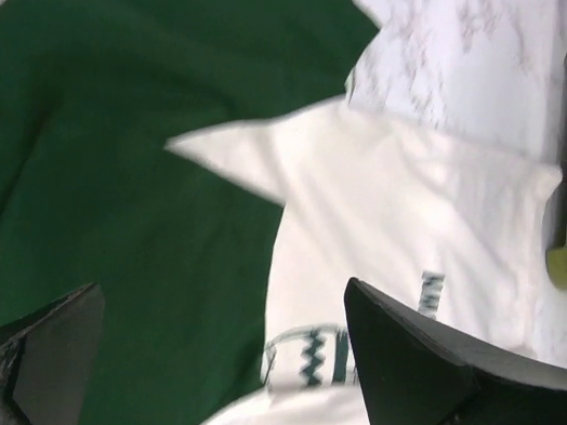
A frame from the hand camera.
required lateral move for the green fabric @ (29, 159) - left
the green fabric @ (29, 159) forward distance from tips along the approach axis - 12 cm
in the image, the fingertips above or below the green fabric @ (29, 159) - below
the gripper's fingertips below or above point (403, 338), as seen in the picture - above
